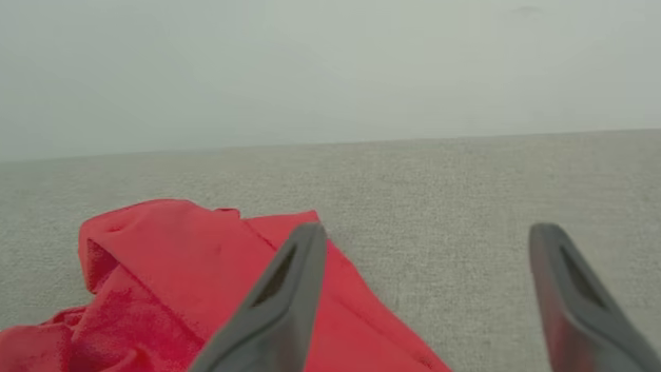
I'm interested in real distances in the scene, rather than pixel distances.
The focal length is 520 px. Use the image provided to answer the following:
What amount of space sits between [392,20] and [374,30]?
0.025 m

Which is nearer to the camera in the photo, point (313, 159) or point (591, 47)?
point (313, 159)

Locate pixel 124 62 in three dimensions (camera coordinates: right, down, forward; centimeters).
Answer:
(-26.0, -15.8, 72.2)

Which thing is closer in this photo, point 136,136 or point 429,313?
point 429,313

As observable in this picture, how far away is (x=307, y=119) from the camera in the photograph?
0.707 m

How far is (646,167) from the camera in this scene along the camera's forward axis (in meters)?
0.360

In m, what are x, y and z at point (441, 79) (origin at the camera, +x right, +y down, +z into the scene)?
(0.139, -0.135, 0.641)

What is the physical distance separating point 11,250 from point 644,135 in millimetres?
509

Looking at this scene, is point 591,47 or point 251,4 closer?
point 591,47

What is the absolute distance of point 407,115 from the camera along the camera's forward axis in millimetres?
673

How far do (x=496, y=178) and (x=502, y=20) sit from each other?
0.297 m

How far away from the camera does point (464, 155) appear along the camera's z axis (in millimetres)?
424

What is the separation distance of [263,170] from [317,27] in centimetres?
26.5

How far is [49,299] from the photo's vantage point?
0.332 meters

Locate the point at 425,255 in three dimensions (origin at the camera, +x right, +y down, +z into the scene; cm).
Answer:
(5.7, 4.2, 30.5)

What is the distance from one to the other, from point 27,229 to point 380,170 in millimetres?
266

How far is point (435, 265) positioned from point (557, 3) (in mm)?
425

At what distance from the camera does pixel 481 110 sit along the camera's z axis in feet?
2.125

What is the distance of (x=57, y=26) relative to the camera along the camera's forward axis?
28.27 inches

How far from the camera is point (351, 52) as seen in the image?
64.9cm

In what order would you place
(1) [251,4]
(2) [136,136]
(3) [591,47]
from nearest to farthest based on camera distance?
(3) [591,47] < (1) [251,4] < (2) [136,136]

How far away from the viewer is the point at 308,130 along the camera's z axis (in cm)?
71.4

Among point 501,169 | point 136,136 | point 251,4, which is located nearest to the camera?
point 501,169
